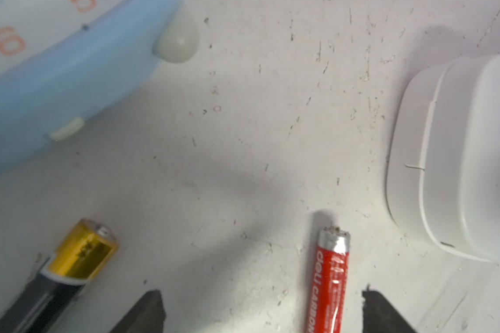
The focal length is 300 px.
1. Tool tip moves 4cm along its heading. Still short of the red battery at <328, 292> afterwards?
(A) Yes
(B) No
(B)
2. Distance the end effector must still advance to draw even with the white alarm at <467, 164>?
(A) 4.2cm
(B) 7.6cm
(A)
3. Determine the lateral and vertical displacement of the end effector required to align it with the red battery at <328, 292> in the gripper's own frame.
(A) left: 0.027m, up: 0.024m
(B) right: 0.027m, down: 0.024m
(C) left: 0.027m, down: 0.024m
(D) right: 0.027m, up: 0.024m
(B)
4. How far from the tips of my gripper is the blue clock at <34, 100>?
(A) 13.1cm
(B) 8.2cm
(B)
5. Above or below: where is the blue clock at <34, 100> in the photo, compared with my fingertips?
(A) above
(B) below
(A)
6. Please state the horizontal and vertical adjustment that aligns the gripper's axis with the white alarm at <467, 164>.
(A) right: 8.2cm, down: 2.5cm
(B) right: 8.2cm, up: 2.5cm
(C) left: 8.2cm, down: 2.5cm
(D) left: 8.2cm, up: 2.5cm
(B)
